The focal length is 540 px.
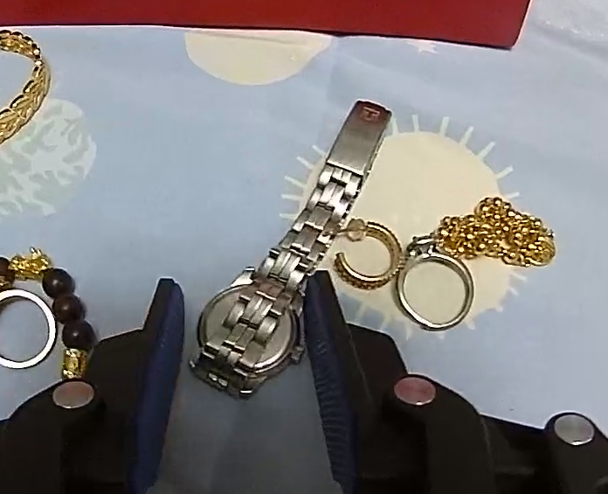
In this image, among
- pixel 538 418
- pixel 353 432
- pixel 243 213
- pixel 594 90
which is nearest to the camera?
pixel 353 432

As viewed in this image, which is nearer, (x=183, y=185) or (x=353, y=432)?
(x=353, y=432)

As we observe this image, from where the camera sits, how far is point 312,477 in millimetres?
111

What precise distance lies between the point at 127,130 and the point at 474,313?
0.113m

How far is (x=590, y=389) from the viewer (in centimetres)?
12.1

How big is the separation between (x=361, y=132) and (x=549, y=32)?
9.6cm

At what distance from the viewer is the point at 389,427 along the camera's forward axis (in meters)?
0.082

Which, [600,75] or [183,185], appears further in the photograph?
[600,75]

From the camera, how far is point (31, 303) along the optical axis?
0.127 meters

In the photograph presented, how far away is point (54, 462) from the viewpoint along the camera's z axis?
65mm

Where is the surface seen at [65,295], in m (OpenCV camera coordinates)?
(-0.059, 0.014, 0.125)

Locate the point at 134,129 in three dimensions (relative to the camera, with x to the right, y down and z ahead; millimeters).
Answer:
(-52, -35, 156)

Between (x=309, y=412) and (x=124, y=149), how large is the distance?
0.092 metres

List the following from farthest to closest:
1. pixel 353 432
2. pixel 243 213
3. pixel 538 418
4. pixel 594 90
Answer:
pixel 594 90 → pixel 243 213 → pixel 538 418 → pixel 353 432

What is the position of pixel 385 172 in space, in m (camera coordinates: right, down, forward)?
(0.023, -0.021, 0.150)

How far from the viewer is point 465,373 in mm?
124

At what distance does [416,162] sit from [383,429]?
0.299 feet

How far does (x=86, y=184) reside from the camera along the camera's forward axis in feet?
0.477

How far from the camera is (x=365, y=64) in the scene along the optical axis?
170mm

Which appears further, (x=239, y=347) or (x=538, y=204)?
(x=538, y=204)

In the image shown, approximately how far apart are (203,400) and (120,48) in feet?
0.408

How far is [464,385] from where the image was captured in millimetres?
122

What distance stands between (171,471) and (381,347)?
54 millimetres
